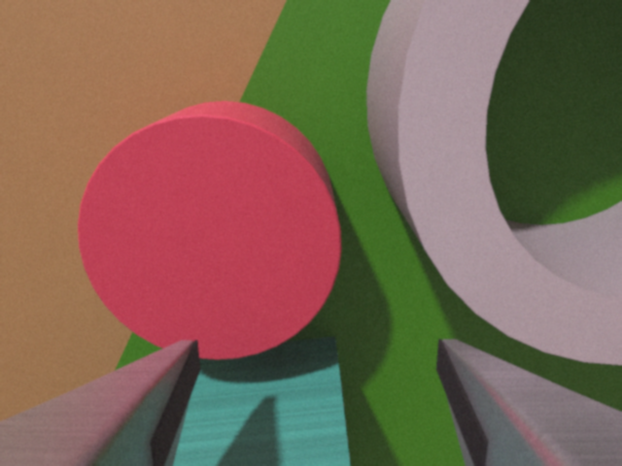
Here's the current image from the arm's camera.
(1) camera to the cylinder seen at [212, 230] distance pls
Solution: It's 11.4cm away.
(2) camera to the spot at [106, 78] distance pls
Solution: It's 13.4cm away.
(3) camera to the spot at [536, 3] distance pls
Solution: It's 12.9cm away.
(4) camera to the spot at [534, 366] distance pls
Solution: It's 16.6cm away.
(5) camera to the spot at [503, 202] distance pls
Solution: It's 14.7cm away.
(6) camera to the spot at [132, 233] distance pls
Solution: It's 11.4cm away.
